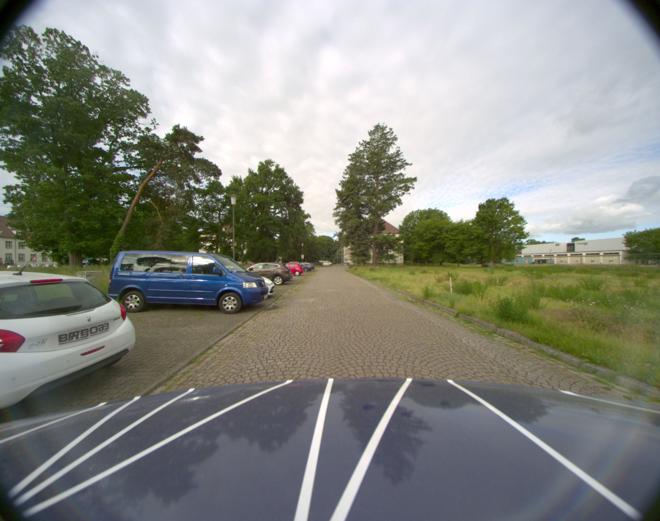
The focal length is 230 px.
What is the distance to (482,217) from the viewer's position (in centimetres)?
3657

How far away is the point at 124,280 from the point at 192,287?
2.09 m

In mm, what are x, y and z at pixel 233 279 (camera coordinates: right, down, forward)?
(-3082, 528, 7286)

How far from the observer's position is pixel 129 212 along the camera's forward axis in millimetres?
28493

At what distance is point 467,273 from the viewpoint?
2585 centimetres

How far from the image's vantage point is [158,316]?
7.34 m

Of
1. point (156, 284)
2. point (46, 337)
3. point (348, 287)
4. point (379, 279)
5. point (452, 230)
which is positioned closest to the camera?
point (46, 337)

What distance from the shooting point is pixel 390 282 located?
1632cm

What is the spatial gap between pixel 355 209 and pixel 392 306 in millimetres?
40639

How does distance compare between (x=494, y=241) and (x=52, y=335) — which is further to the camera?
(x=494, y=241)

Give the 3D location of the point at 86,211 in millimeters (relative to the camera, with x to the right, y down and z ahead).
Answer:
(-30447, -6487, 28830)

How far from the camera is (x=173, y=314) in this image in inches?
304

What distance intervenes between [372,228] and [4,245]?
107 m

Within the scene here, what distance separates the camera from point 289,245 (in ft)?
184

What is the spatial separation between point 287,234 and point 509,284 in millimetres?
45650

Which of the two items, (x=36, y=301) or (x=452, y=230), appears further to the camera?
(x=452, y=230)

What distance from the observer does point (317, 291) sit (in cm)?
1318

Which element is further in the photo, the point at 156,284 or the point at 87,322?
the point at 156,284

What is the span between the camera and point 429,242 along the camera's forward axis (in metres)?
52.1

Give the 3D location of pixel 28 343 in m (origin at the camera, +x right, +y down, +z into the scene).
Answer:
(-3.05, 0.81, 2.34)

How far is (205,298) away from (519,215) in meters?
45.0

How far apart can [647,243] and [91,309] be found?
130 meters

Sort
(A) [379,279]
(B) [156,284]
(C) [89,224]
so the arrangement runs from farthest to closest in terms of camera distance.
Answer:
(C) [89,224], (A) [379,279], (B) [156,284]
